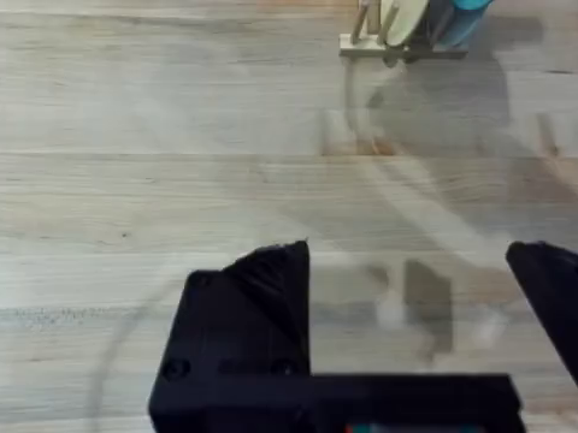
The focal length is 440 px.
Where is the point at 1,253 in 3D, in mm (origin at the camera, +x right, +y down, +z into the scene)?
(-249, 32, 394)

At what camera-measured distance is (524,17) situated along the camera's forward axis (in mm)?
445

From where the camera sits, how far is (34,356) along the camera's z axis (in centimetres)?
38.1

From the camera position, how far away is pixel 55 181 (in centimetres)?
40.6

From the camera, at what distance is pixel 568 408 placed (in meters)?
0.382

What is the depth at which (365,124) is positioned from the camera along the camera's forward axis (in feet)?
1.383

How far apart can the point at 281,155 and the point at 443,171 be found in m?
0.157

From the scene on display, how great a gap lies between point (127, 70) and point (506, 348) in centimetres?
43.8

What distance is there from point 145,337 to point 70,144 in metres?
0.188

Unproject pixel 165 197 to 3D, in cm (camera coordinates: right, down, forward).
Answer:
(-11.2, -1.7, 40.5)

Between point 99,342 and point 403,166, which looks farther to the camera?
point 403,166

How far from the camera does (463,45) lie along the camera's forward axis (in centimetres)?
43.2

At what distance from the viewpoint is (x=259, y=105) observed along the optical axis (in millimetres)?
422

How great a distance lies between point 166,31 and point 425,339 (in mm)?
380

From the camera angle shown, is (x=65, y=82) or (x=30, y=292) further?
(x=65, y=82)

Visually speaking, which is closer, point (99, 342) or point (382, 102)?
point (99, 342)

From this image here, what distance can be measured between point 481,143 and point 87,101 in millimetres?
377

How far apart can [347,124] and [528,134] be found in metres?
0.180

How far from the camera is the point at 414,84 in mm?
430

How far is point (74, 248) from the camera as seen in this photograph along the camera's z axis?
0.396 metres

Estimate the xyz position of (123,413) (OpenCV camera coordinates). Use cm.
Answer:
(-13.9, 16.6, 37.5)
